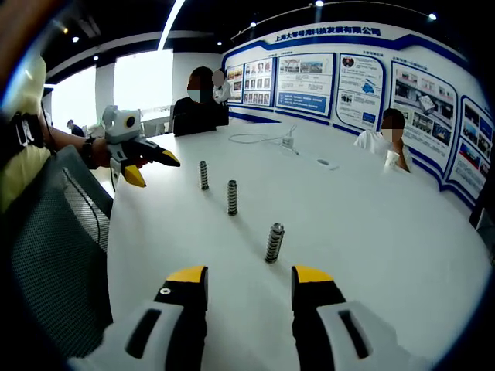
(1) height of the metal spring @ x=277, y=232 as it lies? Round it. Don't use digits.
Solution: Six centimetres.
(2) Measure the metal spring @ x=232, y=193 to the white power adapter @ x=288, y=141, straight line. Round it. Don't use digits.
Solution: Forty-two centimetres.
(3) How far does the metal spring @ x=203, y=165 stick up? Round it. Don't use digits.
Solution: Five centimetres.
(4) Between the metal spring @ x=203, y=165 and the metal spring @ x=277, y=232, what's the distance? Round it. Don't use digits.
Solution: Twenty centimetres.
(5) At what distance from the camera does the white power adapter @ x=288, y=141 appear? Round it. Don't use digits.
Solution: Fifty-eight centimetres.
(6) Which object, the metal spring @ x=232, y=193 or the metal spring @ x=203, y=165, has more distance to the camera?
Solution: The metal spring @ x=203, y=165.
